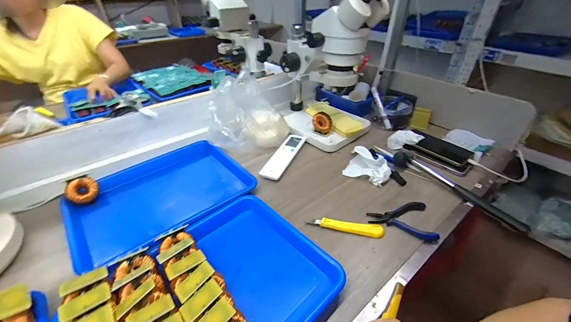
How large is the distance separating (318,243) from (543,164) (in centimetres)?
122.1

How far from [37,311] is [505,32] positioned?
1.794m

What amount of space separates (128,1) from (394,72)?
2.238 metres

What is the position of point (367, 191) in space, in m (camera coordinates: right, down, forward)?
(0.180, 0.066, 0.557)

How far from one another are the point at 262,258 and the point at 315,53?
0.499m

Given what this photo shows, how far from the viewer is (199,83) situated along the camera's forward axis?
989 millimetres

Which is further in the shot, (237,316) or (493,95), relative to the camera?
(493,95)

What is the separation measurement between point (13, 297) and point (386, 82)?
0.970m

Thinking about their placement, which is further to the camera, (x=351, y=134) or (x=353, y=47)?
(x=351, y=134)

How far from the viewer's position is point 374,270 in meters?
0.404

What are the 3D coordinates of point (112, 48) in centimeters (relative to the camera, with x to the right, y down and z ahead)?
(-71.6, -46.7, 104.4)

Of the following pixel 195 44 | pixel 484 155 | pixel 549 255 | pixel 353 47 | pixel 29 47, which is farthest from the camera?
pixel 195 44

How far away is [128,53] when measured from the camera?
204.4 cm

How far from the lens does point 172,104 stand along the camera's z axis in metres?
0.621

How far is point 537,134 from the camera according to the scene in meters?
1.033

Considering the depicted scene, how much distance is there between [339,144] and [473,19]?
98.8 centimetres

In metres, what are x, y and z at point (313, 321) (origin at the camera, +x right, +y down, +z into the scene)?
(0.037, 0.218, 0.342)

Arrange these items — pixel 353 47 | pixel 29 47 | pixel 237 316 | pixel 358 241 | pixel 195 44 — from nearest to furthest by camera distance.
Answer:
pixel 237 316 → pixel 358 241 → pixel 353 47 → pixel 29 47 → pixel 195 44

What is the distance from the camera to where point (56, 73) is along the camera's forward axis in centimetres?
98.9

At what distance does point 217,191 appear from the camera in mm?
574

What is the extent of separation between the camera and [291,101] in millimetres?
814

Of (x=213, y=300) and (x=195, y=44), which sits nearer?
(x=213, y=300)

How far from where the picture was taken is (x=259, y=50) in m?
0.784
